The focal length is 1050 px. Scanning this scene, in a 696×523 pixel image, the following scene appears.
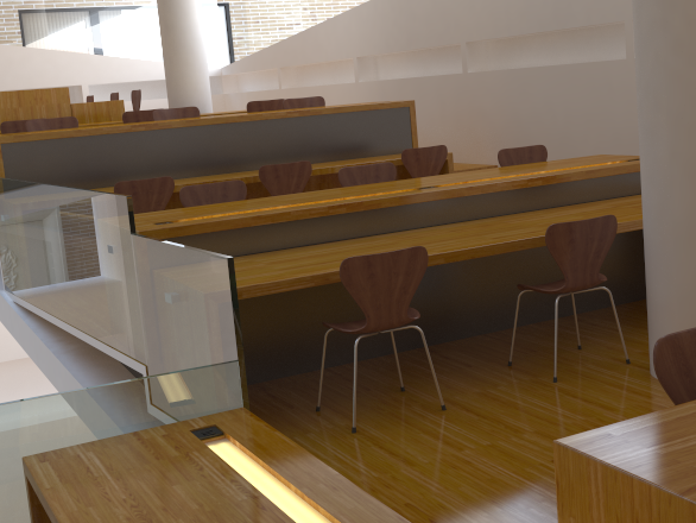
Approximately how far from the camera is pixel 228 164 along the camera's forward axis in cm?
784

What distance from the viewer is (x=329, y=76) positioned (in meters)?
12.2

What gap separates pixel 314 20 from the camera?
12.1 m

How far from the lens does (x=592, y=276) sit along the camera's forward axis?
15.1 ft

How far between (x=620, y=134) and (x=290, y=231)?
3.23 m

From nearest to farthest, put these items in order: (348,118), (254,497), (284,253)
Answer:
(254,497) < (284,253) < (348,118)

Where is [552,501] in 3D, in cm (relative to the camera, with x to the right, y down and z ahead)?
(65, 76, 330)

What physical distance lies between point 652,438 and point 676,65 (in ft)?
8.03

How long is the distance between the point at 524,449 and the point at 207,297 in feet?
4.28

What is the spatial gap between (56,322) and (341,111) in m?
2.97

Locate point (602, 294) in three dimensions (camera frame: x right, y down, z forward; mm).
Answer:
(1429, 184, 5825)

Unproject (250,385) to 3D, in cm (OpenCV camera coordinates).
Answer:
(-45, 58, 499)

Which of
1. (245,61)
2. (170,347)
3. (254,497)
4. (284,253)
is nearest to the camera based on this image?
(254,497)

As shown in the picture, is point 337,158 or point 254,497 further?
point 337,158

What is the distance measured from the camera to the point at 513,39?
8705mm

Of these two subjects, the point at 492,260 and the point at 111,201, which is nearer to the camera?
the point at 111,201

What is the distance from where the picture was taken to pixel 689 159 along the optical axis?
4142 millimetres

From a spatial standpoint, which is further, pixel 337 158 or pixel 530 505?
pixel 337 158

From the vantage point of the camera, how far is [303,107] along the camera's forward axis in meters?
9.11

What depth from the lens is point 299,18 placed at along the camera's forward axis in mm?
12466

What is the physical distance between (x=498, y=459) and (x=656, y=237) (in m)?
1.25

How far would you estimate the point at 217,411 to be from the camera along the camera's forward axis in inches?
151

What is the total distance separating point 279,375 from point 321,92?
729 centimetres
